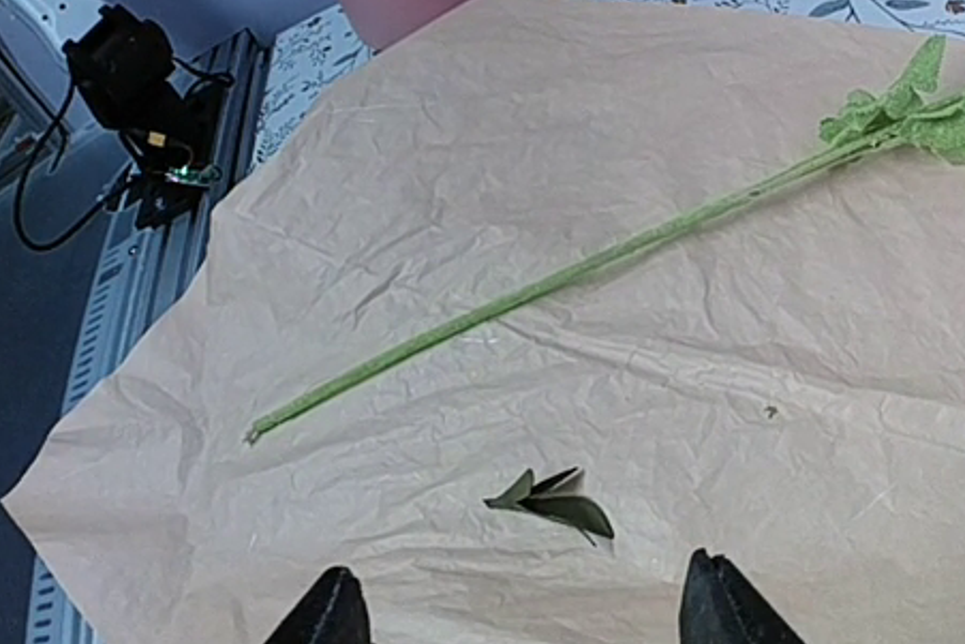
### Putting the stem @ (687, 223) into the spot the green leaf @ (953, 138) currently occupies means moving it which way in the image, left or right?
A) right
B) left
A) right

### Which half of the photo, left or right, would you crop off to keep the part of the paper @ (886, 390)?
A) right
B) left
B) left

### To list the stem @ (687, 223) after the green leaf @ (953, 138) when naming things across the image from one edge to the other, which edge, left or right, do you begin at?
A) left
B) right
B) right

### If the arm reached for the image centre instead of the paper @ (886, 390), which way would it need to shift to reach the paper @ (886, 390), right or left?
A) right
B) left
A) right

